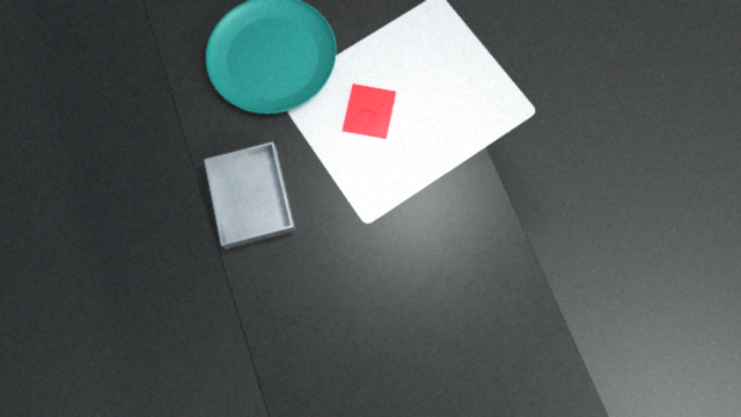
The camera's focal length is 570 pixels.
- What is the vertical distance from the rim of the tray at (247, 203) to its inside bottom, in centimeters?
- Around 2.7 cm
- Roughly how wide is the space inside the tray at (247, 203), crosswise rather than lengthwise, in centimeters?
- Around 12.0 cm
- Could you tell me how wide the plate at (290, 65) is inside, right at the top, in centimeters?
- Around 24.4 cm
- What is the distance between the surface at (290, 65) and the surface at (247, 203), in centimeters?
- Around 28.2 cm
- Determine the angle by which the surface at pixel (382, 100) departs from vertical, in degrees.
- Around 90 degrees
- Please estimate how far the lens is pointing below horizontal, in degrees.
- Around 75 degrees
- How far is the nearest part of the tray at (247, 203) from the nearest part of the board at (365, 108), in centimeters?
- Around 12.6 cm
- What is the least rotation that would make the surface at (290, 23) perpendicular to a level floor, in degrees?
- Around 88 degrees
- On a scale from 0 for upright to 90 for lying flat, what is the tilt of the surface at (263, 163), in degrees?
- Around 90 degrees
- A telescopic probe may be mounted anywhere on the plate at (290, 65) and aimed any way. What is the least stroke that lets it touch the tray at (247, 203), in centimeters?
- Around 6.1 cm
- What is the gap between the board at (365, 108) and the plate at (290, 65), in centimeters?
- Around 4.3 cm
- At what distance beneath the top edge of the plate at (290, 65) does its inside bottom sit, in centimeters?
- Around 1.7 cm
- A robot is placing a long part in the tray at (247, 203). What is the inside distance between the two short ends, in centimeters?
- Around 15.6 cm
